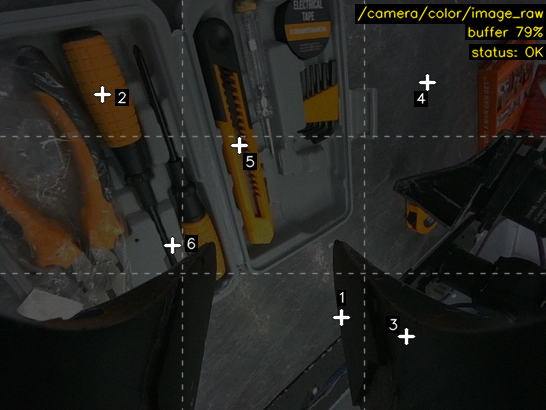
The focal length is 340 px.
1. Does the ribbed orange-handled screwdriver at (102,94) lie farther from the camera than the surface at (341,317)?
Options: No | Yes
Yes
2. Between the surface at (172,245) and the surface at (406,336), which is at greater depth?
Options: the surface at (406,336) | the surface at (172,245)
the surface at (172,245)
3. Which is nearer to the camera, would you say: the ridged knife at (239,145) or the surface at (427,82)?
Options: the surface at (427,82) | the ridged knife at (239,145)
the ridged knife at (239,145)
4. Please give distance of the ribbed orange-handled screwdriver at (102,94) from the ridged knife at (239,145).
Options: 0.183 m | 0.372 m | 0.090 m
0.090 m
